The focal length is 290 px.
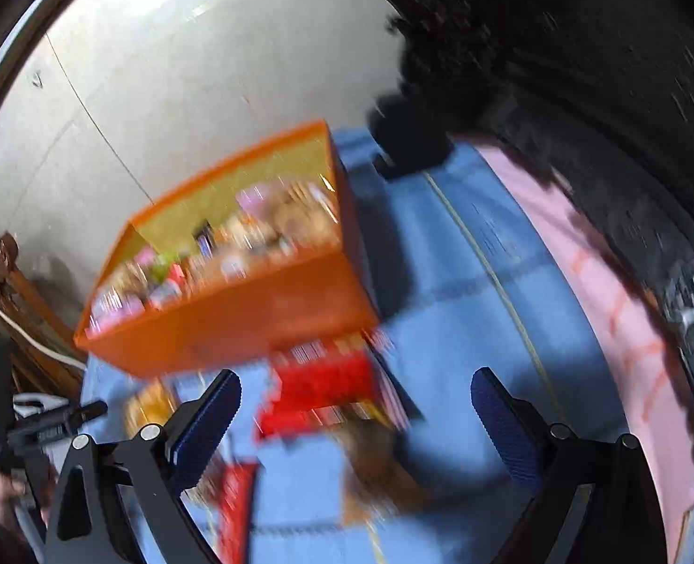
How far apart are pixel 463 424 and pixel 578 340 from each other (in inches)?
4.72

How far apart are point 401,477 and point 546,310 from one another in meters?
0.177

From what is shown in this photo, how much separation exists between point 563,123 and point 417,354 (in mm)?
274

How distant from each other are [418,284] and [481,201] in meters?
0.133

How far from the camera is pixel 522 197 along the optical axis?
274 mm

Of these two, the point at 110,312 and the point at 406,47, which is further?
the point at 406,47

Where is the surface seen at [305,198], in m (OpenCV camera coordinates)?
(-0.033, -0.066, 0.222)

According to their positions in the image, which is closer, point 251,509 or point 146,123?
point 251,509

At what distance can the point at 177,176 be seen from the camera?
1.273 ft

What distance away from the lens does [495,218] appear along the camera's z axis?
27.7 cm

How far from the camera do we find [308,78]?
31.8 centimetres

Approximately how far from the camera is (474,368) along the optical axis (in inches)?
7.89

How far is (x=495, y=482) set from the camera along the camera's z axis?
0.144 metres

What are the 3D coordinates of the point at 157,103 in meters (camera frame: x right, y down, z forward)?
(-0.274, -0.257, 0.289)

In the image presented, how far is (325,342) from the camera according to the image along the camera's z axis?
0.238 m

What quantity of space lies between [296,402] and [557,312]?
0.729 feet

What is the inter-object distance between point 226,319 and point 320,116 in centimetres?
31.7

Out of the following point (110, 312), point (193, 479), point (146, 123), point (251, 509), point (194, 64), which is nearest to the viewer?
point (193, 479)

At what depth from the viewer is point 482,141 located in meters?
0.342

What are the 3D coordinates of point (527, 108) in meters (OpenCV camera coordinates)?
(0.201, -0.199, 0.236)

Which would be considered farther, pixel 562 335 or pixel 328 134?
pixel 328 134

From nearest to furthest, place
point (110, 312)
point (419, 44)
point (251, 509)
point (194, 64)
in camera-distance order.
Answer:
1. point (251, 509)
2. point (110, 312)
3. point (419, 44)
4. point (194, 64)

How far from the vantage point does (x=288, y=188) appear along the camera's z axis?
230 millimetres
